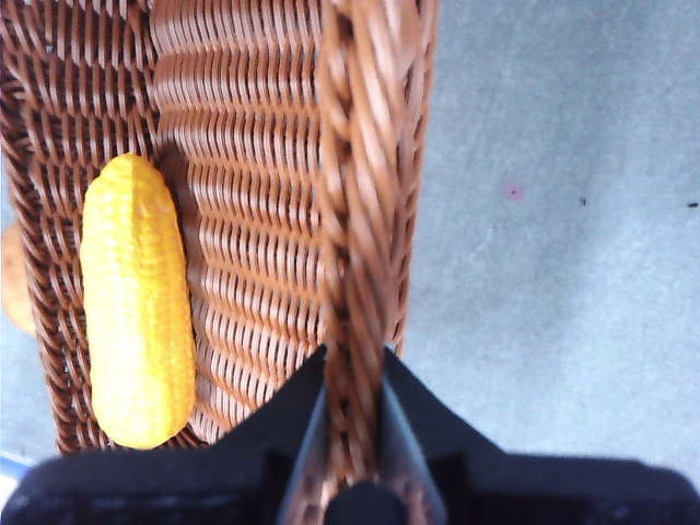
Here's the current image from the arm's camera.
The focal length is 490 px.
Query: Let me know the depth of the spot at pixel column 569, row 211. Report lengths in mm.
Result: Approximately 284 mm
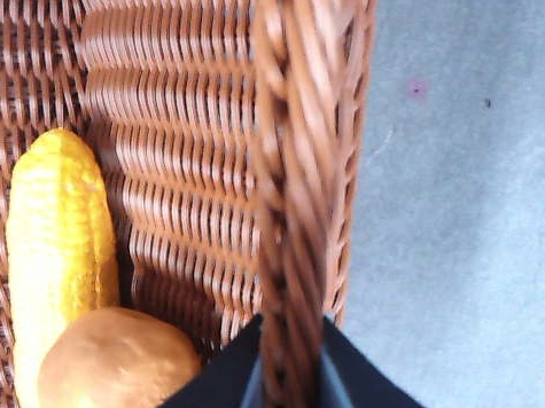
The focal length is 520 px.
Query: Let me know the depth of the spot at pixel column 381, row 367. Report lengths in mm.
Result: Approximately 302 mm
